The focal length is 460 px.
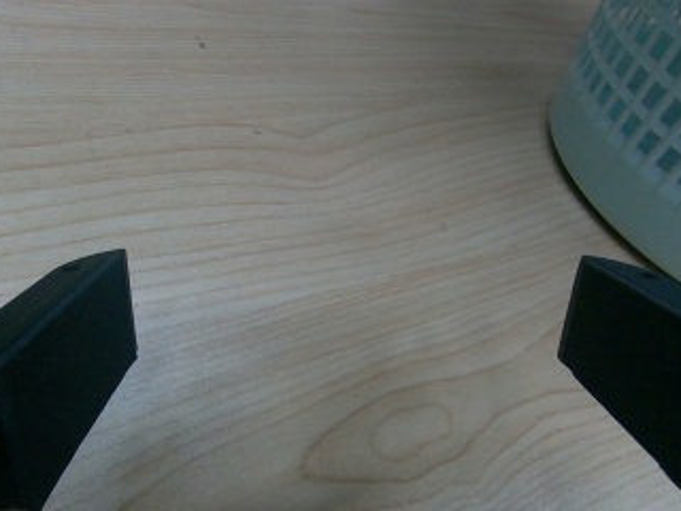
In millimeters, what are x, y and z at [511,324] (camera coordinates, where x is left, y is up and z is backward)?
(-56, -23, -156)

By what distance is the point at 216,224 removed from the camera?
151mm

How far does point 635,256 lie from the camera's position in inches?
7.58

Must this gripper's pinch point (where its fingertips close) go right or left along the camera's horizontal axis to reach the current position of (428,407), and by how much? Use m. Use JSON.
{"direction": "right", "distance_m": 0.023}

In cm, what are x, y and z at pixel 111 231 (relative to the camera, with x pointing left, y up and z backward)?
(7.2, 0.8, -14.0)

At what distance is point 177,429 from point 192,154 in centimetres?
10.0

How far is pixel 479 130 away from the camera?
22.3 centimetres

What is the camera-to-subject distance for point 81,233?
0.448 ft

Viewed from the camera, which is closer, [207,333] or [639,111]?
[207,333]

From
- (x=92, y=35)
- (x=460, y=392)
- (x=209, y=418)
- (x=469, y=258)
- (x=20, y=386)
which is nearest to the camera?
(x=20, y=386)

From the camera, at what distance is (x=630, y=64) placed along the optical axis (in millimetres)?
178

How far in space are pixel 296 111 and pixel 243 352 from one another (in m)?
0.12

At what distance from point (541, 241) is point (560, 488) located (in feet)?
0.30

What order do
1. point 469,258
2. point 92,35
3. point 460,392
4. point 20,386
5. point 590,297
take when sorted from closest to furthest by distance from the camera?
point 20,386 < point 590,297 < point 460,392 < point 469,258 < point 92,35

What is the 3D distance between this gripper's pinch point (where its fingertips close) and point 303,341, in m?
0.03

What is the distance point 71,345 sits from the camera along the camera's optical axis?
0.223ft

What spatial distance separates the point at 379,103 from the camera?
218 millimetres

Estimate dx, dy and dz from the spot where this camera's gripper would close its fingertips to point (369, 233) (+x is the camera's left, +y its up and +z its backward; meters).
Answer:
(-0.009, 0.014, -0.053)

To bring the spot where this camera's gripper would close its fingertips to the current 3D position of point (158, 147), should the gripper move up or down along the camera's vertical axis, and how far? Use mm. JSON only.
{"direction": "up", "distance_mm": 47}

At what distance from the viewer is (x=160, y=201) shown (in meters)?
0.15

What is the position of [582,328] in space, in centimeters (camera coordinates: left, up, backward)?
(-4.7, -1.4, -9.5)

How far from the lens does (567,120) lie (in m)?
0.21

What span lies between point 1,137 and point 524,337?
191mm

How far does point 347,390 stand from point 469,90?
0.593 feet

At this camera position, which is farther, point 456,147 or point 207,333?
point 456,147

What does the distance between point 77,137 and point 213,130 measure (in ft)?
0.16

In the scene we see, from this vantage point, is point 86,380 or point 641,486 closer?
point 86,380
